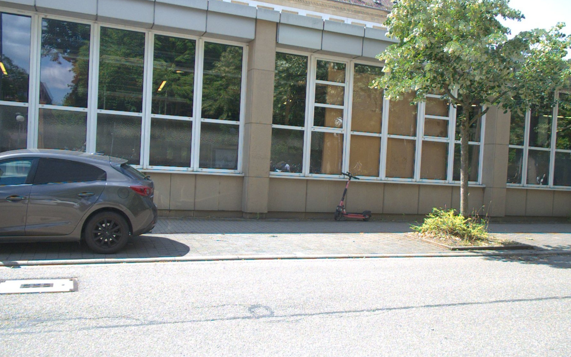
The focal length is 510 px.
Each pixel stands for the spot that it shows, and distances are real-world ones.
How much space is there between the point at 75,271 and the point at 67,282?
0.52 metres

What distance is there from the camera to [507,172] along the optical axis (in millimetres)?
17870

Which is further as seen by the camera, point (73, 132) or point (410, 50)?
point (73, 132)

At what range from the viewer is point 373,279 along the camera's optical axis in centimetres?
722

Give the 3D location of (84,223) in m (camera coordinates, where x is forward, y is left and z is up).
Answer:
(7.63, 2.97, -0.64)

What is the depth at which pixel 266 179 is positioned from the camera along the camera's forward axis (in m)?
12.6

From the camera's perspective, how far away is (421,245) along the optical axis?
1043cm

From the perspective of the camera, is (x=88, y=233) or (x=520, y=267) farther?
(x=520, y=267)

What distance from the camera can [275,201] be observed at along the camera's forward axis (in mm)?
13046

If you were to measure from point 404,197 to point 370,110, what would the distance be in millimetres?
2533

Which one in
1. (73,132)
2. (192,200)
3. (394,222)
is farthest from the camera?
(394,222)

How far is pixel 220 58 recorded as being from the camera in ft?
54.2

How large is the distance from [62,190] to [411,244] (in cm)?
666

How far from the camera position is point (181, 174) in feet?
39.6

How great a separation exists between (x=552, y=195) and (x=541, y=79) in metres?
7.58

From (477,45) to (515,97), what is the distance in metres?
2.17

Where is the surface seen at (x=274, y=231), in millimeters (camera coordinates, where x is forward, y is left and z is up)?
(11109, 246, -1094)

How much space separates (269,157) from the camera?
41.2 ft

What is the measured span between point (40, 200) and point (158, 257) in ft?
6.09

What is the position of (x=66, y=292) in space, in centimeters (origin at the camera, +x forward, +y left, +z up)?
(587, 248, -123)

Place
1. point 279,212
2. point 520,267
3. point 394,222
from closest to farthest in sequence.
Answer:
1. point 520,267
2. point 279,212
3. point 394,222

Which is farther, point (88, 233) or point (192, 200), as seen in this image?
point (192, 200)

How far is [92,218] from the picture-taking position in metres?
7.73
